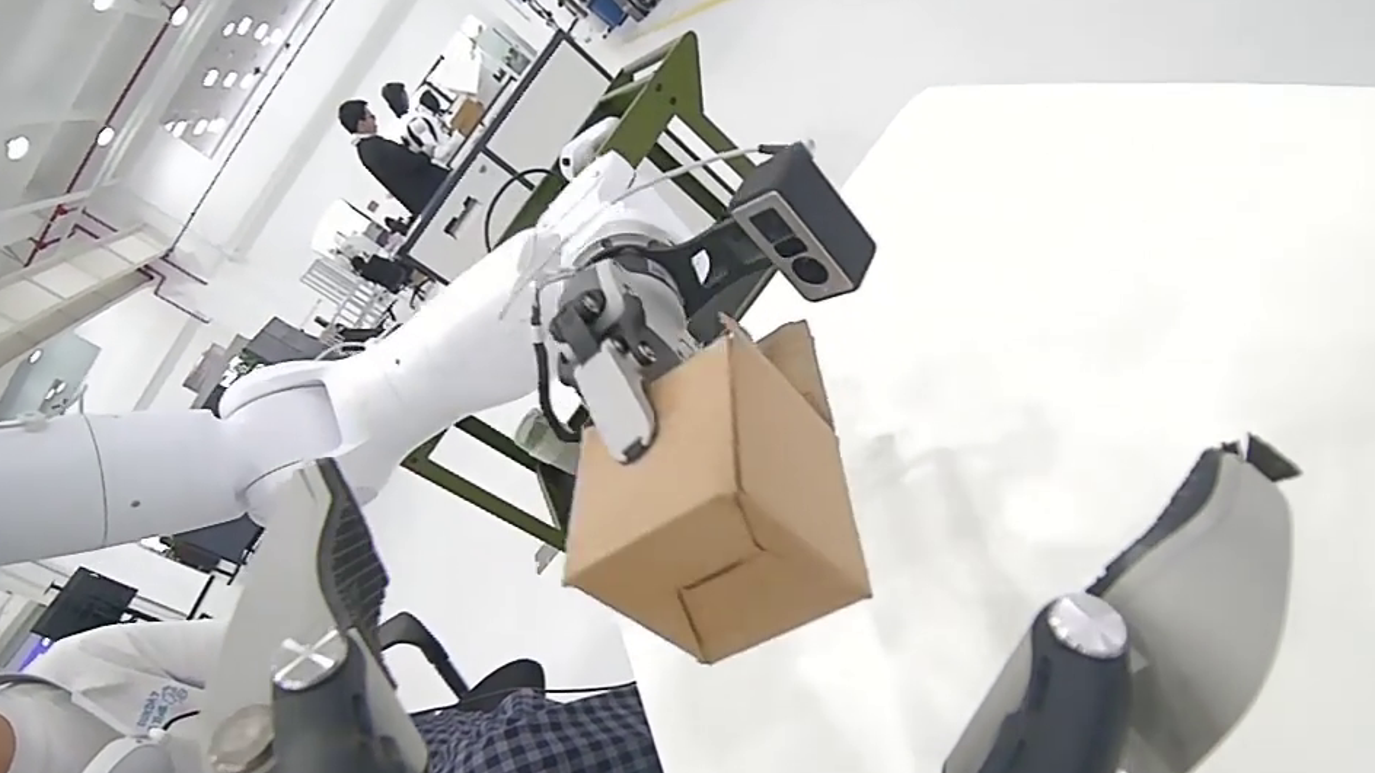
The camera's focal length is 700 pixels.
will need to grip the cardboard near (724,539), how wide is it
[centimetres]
11.4 cm.
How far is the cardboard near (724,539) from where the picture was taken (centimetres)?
23.8 cm.
